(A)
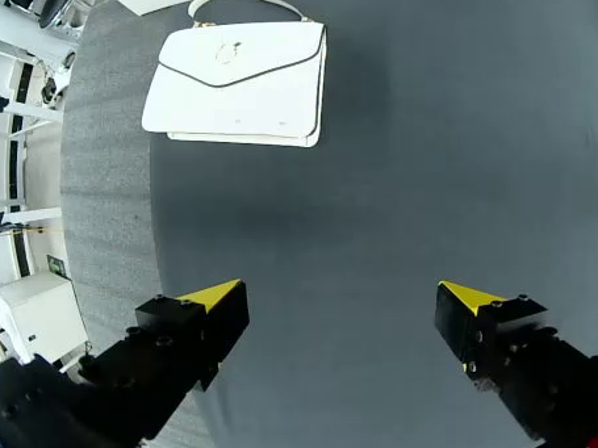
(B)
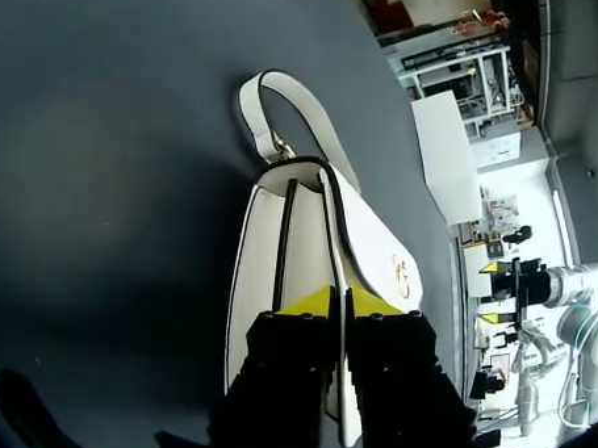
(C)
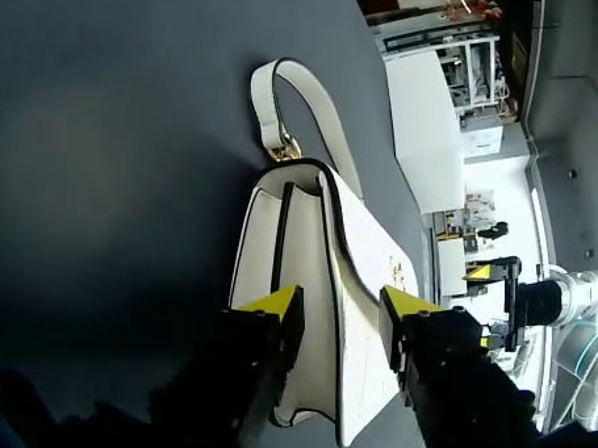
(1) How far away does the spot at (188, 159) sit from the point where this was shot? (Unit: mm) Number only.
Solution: 123
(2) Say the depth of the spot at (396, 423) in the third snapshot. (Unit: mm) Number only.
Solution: 388
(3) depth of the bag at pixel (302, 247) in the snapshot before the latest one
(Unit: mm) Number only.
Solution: 137
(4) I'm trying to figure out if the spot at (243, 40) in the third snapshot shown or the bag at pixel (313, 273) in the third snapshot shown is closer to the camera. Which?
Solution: bag at pixel (313, 273) in the third snapshot shown
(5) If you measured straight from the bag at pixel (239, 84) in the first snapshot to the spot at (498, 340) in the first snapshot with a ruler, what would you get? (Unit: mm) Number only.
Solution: 277
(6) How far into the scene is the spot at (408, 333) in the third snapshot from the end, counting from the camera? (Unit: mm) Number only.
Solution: 327
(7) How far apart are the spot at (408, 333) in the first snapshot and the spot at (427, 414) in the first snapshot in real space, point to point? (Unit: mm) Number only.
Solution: 190
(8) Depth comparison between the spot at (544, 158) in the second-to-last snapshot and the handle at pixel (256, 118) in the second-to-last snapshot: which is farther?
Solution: spot at (544, 158) in the second-to-last snapshot
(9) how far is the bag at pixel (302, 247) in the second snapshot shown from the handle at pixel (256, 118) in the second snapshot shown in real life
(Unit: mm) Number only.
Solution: 93
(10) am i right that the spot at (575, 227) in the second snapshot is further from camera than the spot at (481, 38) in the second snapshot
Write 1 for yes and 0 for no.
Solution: 1
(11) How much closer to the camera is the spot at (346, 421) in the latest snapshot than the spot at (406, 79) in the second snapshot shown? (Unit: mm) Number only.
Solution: 2738
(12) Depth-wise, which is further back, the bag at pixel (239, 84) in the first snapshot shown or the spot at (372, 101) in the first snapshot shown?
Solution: spot at (372, 101) in the first snapshot shown
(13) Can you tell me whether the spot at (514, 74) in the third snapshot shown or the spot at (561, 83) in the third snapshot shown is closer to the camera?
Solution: spot at (561, 83) in the third snapshot shown
